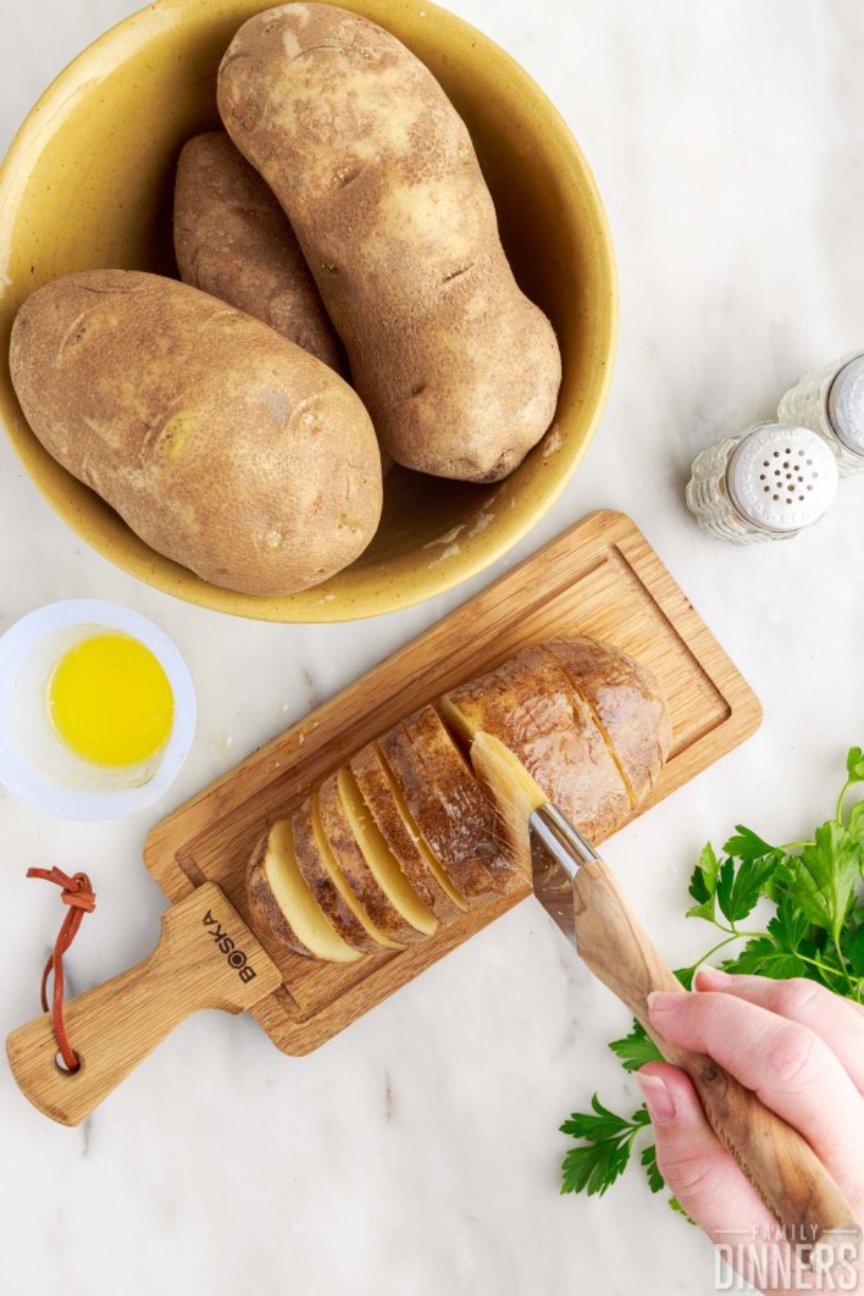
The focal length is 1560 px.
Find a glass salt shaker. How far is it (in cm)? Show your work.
Position in the image: (762, 483)
Opposite edges: (687, 506), (835, 461)
Size in pixels = sqrt((835 - 687)^2 + (506 - 461)^2) = 155 px
Actual size ≈ 5.1 cm
Depth = focal length * actual size / size in pixels = 1560 * 5.1 / 155 = 51.3 cm
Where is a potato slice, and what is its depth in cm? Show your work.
Position in the image: (448, 805)
Opposite edges: (406, 719), (493, 896)
Size in pixels = sqrt((493 - 406)^2 + (896 - 719)^2) = 197 px
Actual size ≈ 6.2 cm
Depth = focal length * actual size / size in pixels = 1560 * 6.2 / 197 = 49.1 cm
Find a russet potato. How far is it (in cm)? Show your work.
Position in the image: (455, 804)
Opposite edges: (262, 919), (654, 680)
Size in pixels = sqrt((654 - 262)^2 + (919 - 680)^2) = 459 px
Actual size ≈ 14.7 cm
Depth = focal length * actual size / size in pixels = 1560 * 14.7 / 459 = 50.0 cm
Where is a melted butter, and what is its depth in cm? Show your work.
Position in the image: (111, 700)
Opposite edges: (82, 641), (140, 761)
Size in pixels = sqrt((140 - 82)^2 + (761 - 641)^2) = 133 px
Actual size ≈ 4.6 cm
Depth = focal length * actual size / size in pixels = 1560 * 4.6 / 133 = 54.0 cm
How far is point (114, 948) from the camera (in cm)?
54.9
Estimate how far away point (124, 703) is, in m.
0.54
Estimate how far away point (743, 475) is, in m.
0.52
